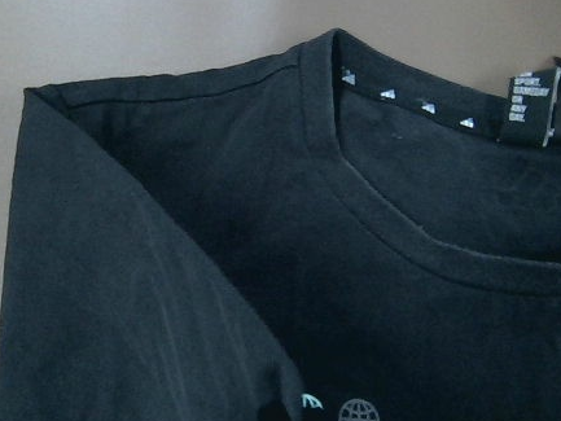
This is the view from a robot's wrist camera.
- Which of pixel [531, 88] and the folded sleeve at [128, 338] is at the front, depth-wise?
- Going with the folded sleeve at [128, 338].
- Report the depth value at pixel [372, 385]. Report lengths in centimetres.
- About 23.8 centimetres from the camera.
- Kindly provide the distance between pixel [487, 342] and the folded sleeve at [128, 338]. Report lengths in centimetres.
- About 14.3 centimetres.
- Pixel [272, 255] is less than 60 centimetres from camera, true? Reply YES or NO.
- YES
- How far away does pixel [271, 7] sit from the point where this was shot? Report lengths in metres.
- Around 0.315 metres.
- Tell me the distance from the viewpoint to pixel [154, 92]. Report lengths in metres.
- 0.280 metres, roughly.
